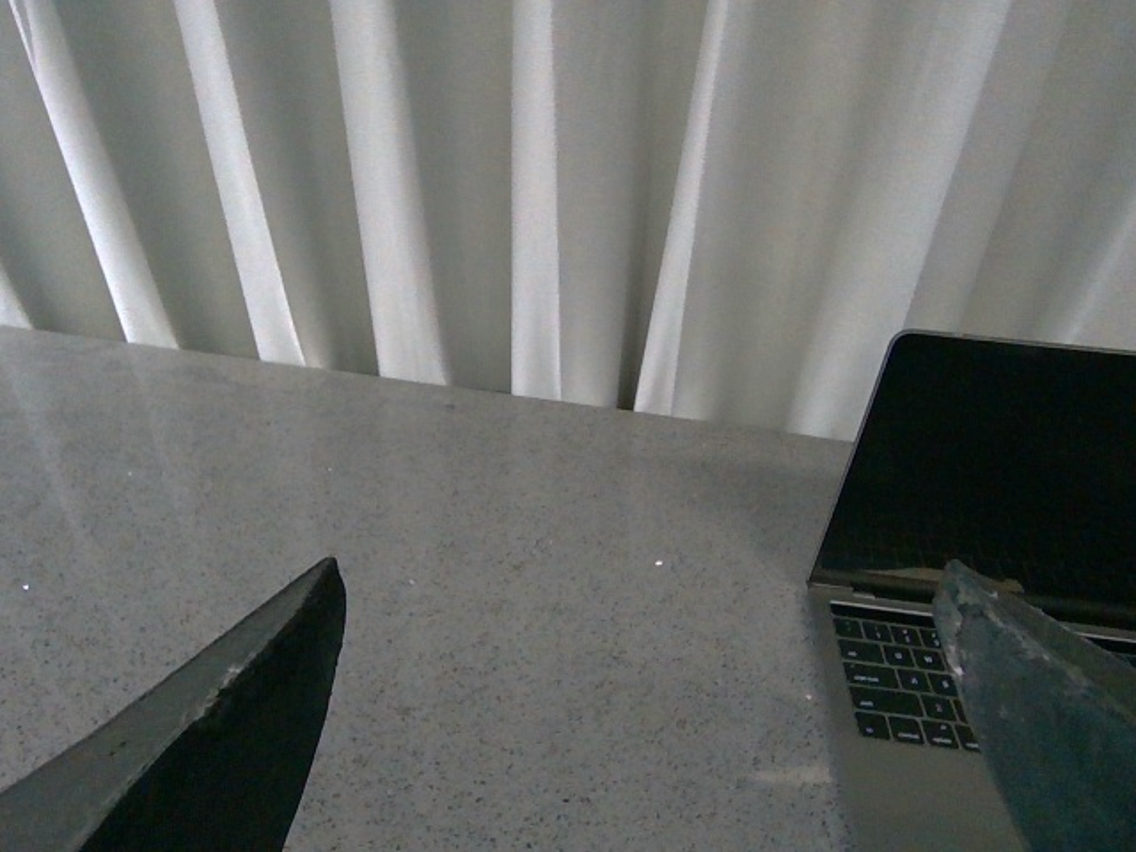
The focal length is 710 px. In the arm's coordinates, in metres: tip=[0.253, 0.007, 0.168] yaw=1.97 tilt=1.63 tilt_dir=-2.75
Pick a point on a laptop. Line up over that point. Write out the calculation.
Laptop: pixel (968, 515)
Spot straight below the gripper: below the picture
Offset right in the picture ≈ 0.251 m
Offset up in the picture ≈ 0.292 m
Picture right, in the arm's axes = (cos(yaw), sin(yaw)) = (cos(1.97), sin(1.97)) = (-0.389, 0.921)
Picture up, in the arm's axes = (-sin(yaw), cos(yaw)) = (-0.921, -0.389)
Move = offset right · picture right + offset up · picture up = 0.251 · (-0.389, 0.921) + 0.292 · (-0.921, -0.389) = (-0.367, 0.118) m
Goal = tip + move = (0.253, 0.007) + (-0.367, 0.118) = (-0.114, 0.125) m
Distance to move = √((-0.367)² + 0.118²) = 0.386 m
Lined up before moving (within 0.02 m)? 0.386 ≥ 0.02, so no
